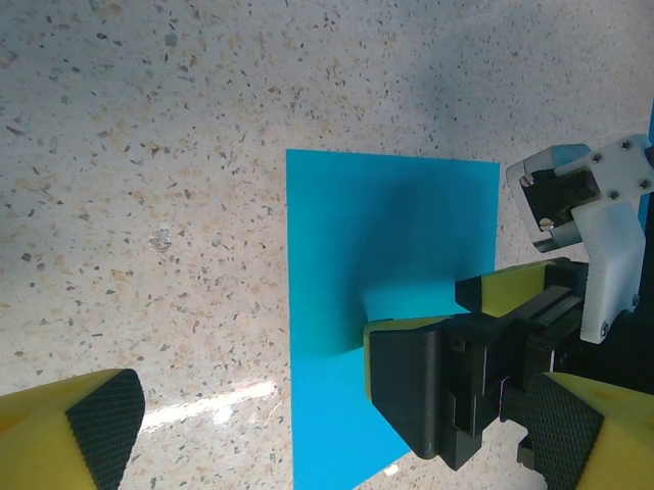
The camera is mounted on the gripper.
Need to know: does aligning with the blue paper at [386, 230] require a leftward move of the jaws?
no

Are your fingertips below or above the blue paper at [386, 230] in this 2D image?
below

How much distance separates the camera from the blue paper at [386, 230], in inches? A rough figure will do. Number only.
9

